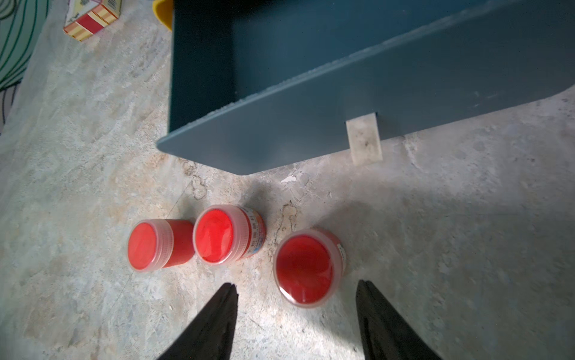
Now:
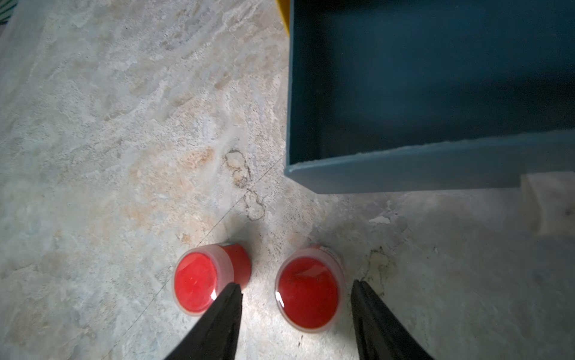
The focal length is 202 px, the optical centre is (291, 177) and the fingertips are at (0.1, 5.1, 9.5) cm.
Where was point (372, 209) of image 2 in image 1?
[283, 171]
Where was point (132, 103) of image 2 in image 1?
[110, 125]
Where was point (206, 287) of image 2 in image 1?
[148, 249]
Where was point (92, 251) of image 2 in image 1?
[85, 250]
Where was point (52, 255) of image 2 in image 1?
[57, 259]
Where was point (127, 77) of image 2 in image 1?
[106, 105]
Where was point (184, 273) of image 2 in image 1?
[134, 241]
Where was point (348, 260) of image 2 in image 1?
[267, 216]
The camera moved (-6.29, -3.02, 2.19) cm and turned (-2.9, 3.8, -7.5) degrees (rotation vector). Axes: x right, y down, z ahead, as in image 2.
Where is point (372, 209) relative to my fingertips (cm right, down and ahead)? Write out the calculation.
In image 1: (283, 171)
Lens distortion: small
Without the rotation = (283, 171) rotated by (2.9, -3.8, 7.5) degrees = (271, 159)
Shift in x = 271 - 372 = -101 px
Pixels from centre = 271 - 291 = -20 px
Depth = (focal length * move right - pixels from centre * move ahead) / shift = (202 * (-6.29) - (-20) * 2.19) / (-101) = (-1270.58 - (-43.8)) / (-101) = -1226.78 / (-101) = 12.1 cm
Right of the camera = (x - centre x) * depth / focal length = (372 - 291) * 12.1 / 202 = 4.9 cm
Down from the camera = (y - centre y) * depth / focal length = (209 - 177) * 12.1 / 202 = 1.9 cm
From the fingertips = (right, down, depth) - fingertips = (4.9, 1.9, 12.1) - (0.1, 5.1, 9.5) = (4.8, -3.2, 2.6) cm
If I closed now, would that point be between the fingertips? no
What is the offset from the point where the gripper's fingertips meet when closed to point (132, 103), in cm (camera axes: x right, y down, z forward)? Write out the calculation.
In image 1: (110, 125)
Lens distortion: small
Without the rotation = (110, 125) rotated by (2.9, -3.8, 7.5) degrees = (91, 84)
Shift in x = 91 - 132 = -41 px
Pixels from centre = 91 - 291 = -200 px
Depth = (focal length * move right - pixels from centre * move ahead) / shift = (202 * (-6.29) - (-200) * 2.19) / (-41) = (-1270.58 - (-438)) / (-41) = -832.58 / (-41) = 20.3 cm
Right of the camera: about -16.1 cm
Down from the camera: about -6.9 cm
From the fingertips = (right, down, depth) - fingertips = (-16.1, -6.9, 20.3) - (0.1, 5.1, 9.5) = (-16.2, -12.0, 10.8) cm
If I closed now, would that point be between the fingertips? no
